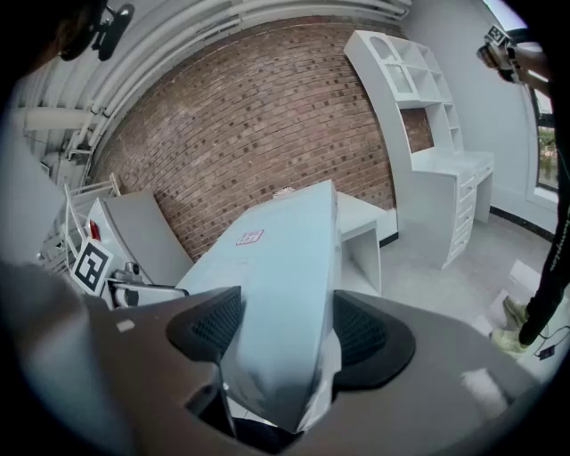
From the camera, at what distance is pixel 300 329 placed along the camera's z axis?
66mm

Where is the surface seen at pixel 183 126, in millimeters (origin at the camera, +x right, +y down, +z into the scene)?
(-874, -833, 809)

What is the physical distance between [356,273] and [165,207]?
1869 mm

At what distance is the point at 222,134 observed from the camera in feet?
2.872

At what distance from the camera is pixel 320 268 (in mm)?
98

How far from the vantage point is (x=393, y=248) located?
116.5cm

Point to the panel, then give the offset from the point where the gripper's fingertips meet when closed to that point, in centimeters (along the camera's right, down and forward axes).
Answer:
(285, 259), offset (0.6, -2.3, 0.9)

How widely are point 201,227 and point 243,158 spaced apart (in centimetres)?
73.7

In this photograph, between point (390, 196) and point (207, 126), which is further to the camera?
point (390, 196)

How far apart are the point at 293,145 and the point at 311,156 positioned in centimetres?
16.0

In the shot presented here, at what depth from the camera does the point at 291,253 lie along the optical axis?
0.118 m

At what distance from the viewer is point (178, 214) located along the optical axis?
107.9cm

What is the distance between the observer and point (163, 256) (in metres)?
0.892

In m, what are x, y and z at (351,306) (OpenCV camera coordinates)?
(0.037, 0.047, 0.065)

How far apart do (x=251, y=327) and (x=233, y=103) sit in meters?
1.293

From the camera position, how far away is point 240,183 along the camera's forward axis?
1.020 meters

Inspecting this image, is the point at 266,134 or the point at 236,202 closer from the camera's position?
the point at 266,134

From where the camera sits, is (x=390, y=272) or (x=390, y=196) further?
(x=390, y=196)
